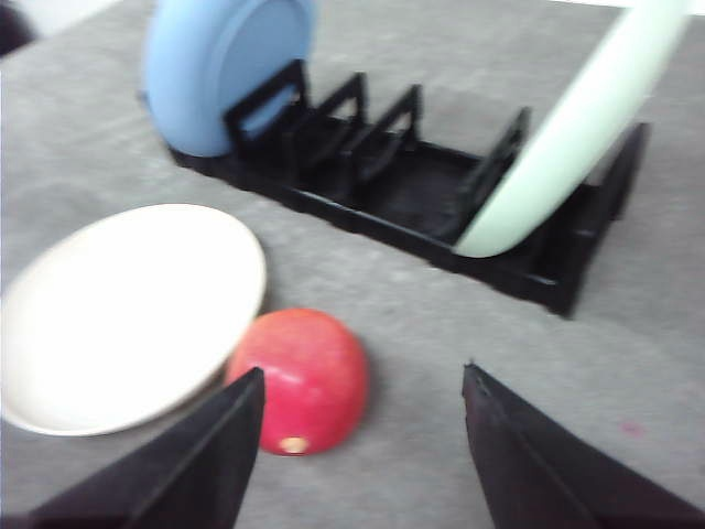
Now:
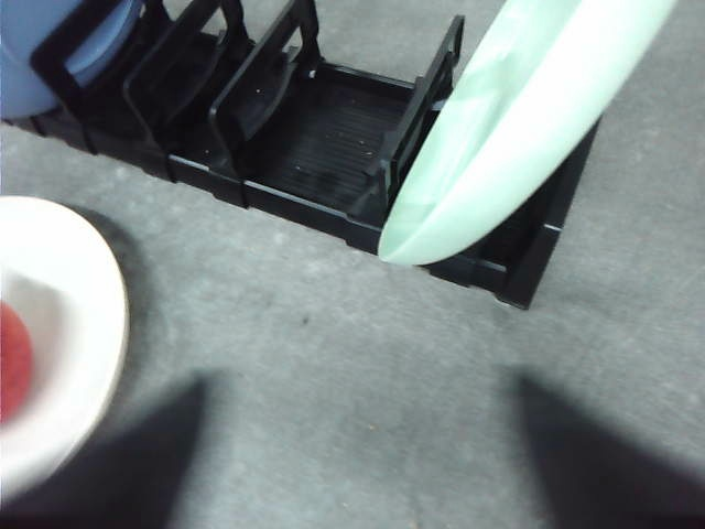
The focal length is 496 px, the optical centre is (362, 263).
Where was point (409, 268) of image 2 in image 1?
[476, 283]
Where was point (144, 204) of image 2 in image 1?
[277, 224]
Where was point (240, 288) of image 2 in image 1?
[342, 285]
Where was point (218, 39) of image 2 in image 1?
[346, 121]
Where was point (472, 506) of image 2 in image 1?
hidden
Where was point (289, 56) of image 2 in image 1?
[397, 135]
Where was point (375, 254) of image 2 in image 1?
[449, 269]
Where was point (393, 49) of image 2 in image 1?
[475, 139]
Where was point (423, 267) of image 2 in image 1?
[487, 281]
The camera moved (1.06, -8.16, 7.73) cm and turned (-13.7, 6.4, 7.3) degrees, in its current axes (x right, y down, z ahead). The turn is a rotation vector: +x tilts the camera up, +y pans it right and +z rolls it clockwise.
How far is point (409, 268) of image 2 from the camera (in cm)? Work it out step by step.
Match in image 1: (476, 283)
Lens distortion: small
Without the rotation = (476, 283) rotated by (13.7, -6.4, -7.3) degrees = (415, 153)
Parallax in y = 153 - 268 = -115 px
Pixels from centre = 153 - 263 = -110 px
Depth = (focal length * move down - pixels from centre * move ahead) / parallax = (496 * (-8.16) - (-110) * 7.73) / (-115) = (-4047.36 - (-850.3)) / (-115) = -3197.06 / (-115) = 27.8 cm
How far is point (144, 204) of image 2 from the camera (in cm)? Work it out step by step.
Match in image 1: (277, 224)
Lens distortion: small
Without the rotation = (277, 224) rotated by (13.7, -6.4, -7.3) degrees = (200, 113)
Parallax in y = 113 - 204 = -91 px
Pixels from centre = 113 - 263 = -150 px
Depth = (focal length * move down - pixels from centre * move ahead) / parallax = (496 * (-8.16) - (-150) * 7.73) / (-91) = (-4047.36 - (-1159.5)) / (-91) = -2887.86 / (-91) = 31.7 cm
